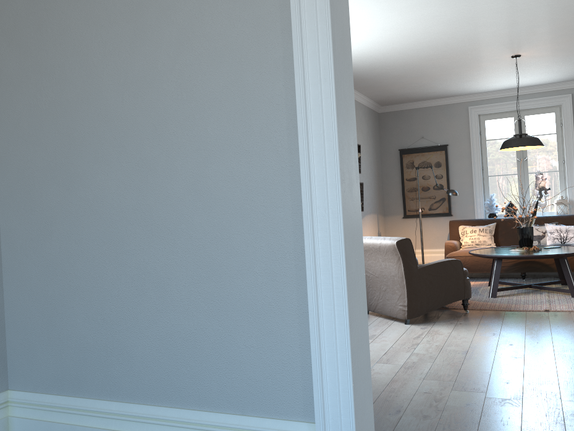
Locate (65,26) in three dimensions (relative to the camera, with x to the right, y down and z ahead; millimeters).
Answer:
(-952, -809, 2342)

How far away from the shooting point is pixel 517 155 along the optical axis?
830 centimetres

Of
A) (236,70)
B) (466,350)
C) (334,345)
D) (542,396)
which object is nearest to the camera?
(334,345)

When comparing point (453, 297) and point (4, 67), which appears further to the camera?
point (453, 297)

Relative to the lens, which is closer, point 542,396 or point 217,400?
point 217,400

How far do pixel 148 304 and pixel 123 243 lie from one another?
0.88 feet

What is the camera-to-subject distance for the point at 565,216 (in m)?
7.51

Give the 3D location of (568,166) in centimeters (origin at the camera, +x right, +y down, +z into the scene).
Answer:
(411, -72, 797)

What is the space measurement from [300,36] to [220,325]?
3.57 ft

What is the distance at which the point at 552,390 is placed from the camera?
3102 mm

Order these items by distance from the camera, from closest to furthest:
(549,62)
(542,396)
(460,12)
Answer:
(542,396) → (460,12) → (549,62)

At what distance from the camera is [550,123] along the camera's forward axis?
8110 mm

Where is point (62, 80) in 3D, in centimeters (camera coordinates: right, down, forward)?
(-97, -58, 236)

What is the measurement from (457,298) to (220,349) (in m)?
3.69

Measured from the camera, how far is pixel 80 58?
91.0 inches

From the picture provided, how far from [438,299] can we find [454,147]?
4157 mm

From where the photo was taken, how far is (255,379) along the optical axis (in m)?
2.01

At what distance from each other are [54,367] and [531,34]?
5301mm

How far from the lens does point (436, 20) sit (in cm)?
490

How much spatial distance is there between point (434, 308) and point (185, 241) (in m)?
3.56

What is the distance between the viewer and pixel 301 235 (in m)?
1.92

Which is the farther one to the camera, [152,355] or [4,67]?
[4,67]

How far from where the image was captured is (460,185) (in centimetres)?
862
